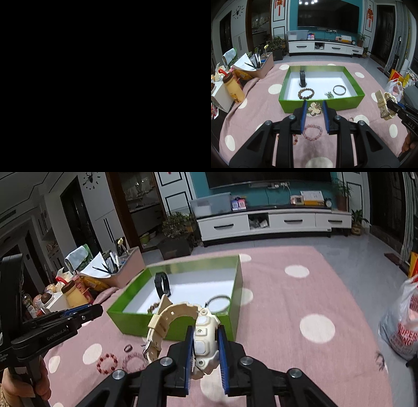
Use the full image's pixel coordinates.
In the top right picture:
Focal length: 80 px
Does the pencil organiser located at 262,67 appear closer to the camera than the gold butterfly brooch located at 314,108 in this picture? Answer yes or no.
no
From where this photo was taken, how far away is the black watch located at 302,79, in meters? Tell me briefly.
The black watch located at 302,79 has a depth from the camera of 0.329 m.
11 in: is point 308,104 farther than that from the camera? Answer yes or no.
no
